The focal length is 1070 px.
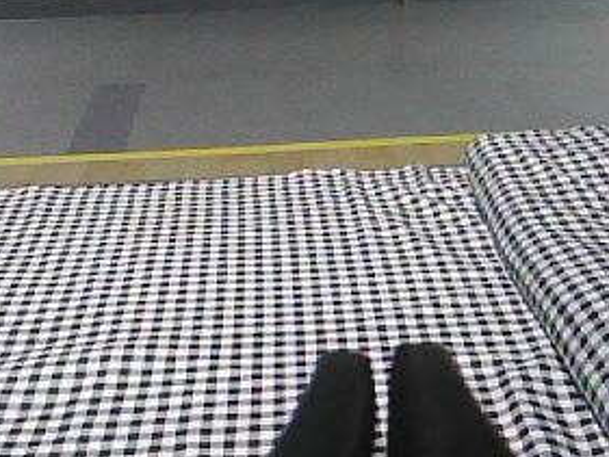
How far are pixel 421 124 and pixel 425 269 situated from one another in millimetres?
2047

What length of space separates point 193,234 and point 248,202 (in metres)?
0.108

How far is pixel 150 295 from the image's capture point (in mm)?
1164

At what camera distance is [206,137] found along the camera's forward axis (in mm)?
3167

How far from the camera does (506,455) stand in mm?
91

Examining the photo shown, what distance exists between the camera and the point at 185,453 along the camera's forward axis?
2.994ft

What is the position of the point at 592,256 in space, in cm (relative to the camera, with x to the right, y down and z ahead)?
(28.9, 2.9, 106.7)

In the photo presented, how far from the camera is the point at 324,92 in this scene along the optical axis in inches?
137.77

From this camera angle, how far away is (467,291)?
1.119 metres

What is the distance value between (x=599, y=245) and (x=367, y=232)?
0.289 metres

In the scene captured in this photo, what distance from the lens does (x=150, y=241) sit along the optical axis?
1284 millimetres

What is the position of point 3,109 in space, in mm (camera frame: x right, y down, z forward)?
(-960, -384, 3506)

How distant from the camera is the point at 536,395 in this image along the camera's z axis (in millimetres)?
944

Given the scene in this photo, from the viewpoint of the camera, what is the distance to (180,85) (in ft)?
11.983

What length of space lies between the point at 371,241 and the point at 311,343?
0.741 ft

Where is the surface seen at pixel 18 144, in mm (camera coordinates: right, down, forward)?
(-834, -250, 3213)
